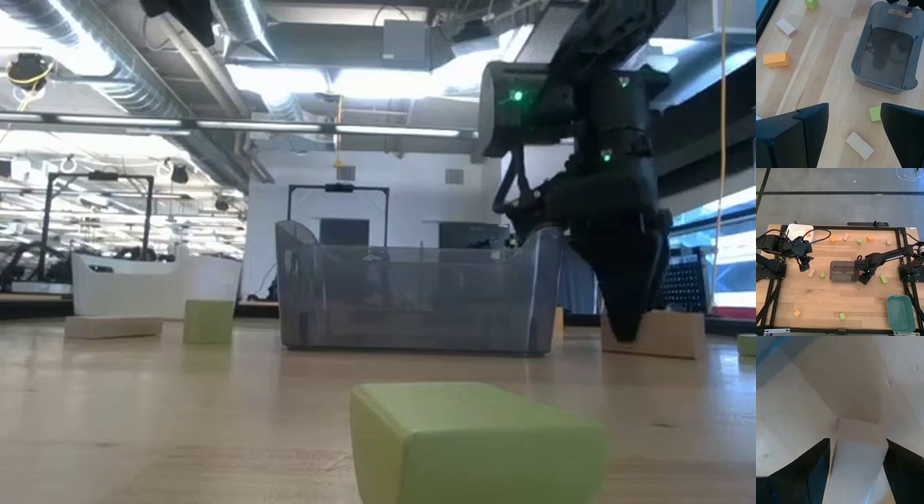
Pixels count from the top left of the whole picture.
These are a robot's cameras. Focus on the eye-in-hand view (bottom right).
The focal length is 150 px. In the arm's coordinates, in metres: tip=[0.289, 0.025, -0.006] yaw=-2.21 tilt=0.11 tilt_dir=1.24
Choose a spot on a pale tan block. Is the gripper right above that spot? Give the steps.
Pale tan block: at (857, 458)
Where the gripper would land: (855, 445)
Gap right in the image: about 0.001 m
Gap up in the image: about 0.004 m
Image right, in the arm's axes = (cos(yaw), sin(yaw)) = (cos(-2.21), sin(-2.21)) = (-0.597, -0.803)
Image up, in the arm's axes = (-sin(yaw), cos(yaw)) = (0.803, -0.597)
Move = gap right * image right + gap up * image up = 0.001 * (-0.597, -0.803) + 0.004 * (0.803, -0.597) = (0.003, -0.003) m
Goal = tip + move = (0.289, 0.025) + (0.003, -0.003) = (0.292, 0.022) m
Distance to move = sqrt(0.003^2 + (-0.003)^2) = 0.004 m
Lined up (within 0.02 m)? 0.004 < 0.02, so yes
